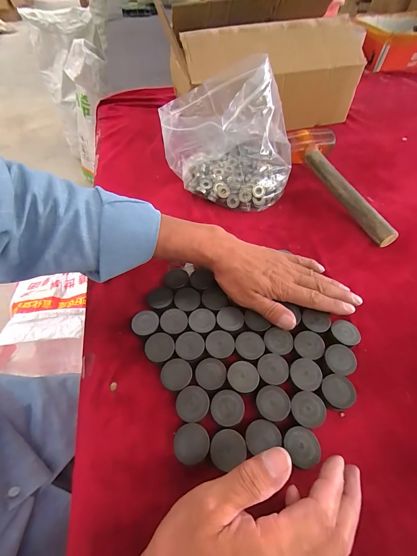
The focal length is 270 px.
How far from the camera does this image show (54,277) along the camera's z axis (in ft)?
3.06

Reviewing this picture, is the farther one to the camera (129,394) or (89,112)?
(89,112)

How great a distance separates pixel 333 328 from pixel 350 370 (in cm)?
4.8

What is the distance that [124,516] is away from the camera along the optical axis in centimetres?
21.9

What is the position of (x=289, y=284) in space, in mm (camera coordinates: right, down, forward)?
(93, 8, 308)

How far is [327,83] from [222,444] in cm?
68.3

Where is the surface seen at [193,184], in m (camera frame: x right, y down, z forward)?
(-0.026, -0.162, 0.458)

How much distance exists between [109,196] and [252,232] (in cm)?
21.9

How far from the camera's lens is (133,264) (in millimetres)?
323

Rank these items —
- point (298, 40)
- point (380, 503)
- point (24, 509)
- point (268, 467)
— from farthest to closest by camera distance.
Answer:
point (298, 40) → point (24, 509) → point (380, 503) → point (268, 467)

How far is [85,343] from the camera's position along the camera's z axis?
0.31 m

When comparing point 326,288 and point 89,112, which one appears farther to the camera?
point 89,112

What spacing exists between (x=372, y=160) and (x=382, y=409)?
485mm

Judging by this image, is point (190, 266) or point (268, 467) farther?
point (190, 266)

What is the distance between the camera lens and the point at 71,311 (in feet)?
2.68

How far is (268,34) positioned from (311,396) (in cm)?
70.2

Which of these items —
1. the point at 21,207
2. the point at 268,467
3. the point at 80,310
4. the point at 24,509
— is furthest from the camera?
the point at 80,310

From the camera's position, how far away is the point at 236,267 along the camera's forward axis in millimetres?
308

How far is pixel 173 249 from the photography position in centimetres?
30.7

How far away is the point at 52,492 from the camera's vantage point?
0.35m

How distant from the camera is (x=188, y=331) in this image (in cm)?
31.1

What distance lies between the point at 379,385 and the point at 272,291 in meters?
0.15

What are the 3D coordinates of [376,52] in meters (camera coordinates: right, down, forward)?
(0.510, -0.686, 0.809)
